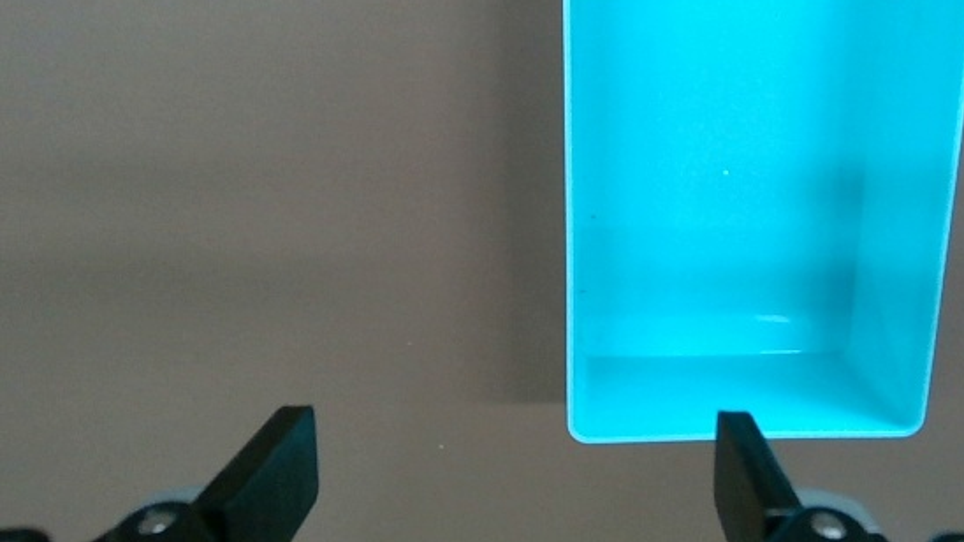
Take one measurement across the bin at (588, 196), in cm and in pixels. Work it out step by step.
True span: about 25.5 cm
Edges: (567, 190), (954, 190)
Span in the image = 954 - 567 = 387 px
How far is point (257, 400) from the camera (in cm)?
54.6
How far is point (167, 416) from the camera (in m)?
0.55
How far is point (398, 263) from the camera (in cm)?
52.2
